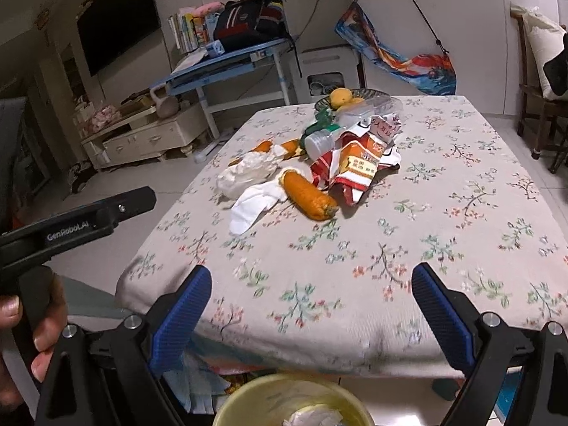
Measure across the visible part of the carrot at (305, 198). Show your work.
Physical span ≈ 2.9 cm
Edges: (299, 207), (314, 186)
Apparent span = √((314 − 299)² + (207 − 186)²) = 26 px
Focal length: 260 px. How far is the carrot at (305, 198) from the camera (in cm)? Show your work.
Depth = focal length × physical span / apparent span = 260 × 2.9 / 26 = 29.0 cm
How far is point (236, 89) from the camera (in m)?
1.572
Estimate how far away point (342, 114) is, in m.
0.351
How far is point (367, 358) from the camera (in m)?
0.161
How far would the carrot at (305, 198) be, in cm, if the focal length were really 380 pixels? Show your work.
Depth = focal length × physical span / apparent span = 380 × 2.9 / 26 = 42.4 cm
